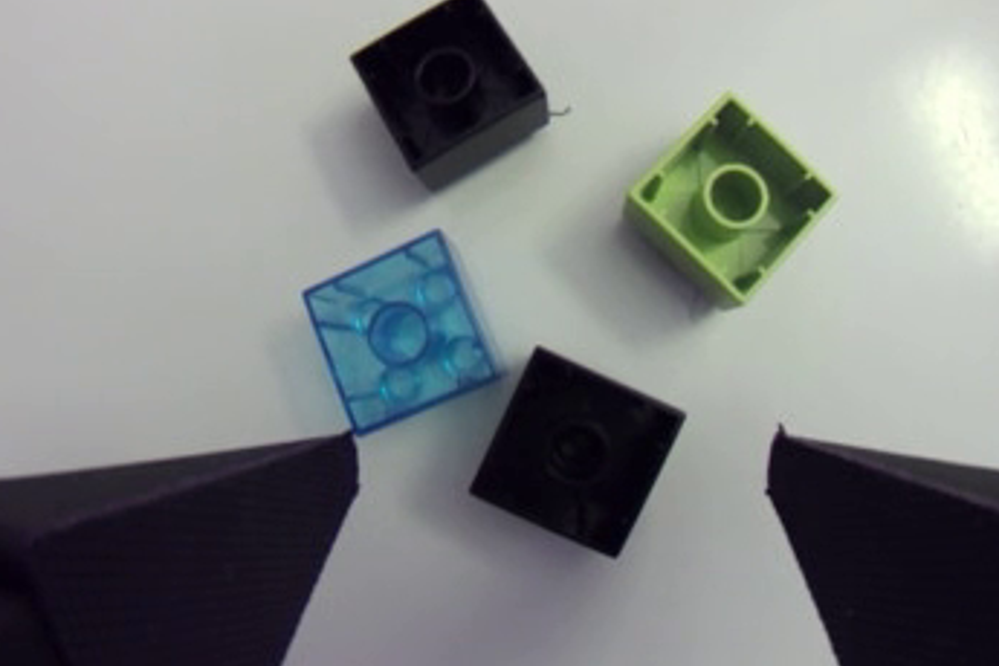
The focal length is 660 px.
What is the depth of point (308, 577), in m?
0.09
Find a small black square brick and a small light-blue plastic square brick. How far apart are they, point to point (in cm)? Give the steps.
Small black square brick: pixel (583, 435), depth: about 12.4 cm
Small light-blue plastic square brick: pixel (398, 325), depth: about 12.6 cm
Offset across the image: about 4.2 cm
Depth offset = 12.6 - 12.4 = 0.2 cm
Total distance = sqrt(offset across the image^2 + depth offset^2) = sqrt(4.2^2 + 0.2^2) = 4.2 cm
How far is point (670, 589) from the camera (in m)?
0.14
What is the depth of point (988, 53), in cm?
15.0
